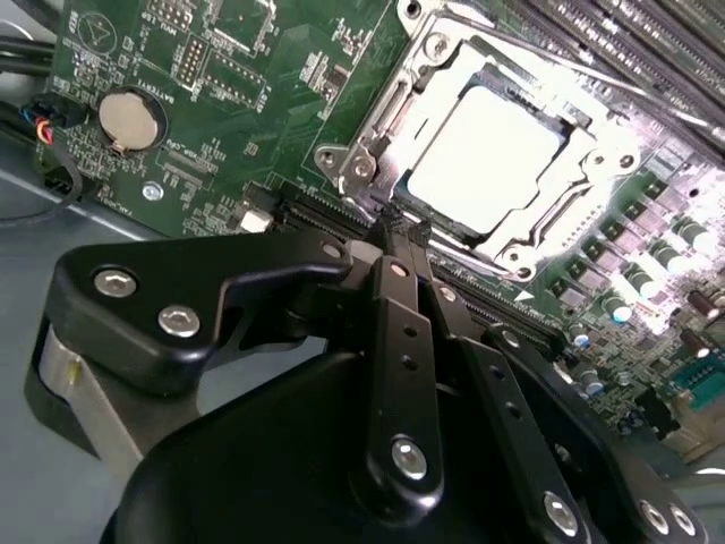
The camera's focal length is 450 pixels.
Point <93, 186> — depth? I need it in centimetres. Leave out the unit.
17.2
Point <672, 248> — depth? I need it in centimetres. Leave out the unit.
17.9
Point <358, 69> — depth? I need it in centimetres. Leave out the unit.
14.9
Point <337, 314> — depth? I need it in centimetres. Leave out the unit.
11.1
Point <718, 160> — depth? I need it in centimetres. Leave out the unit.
15.9
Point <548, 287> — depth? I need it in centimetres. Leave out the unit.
19.2
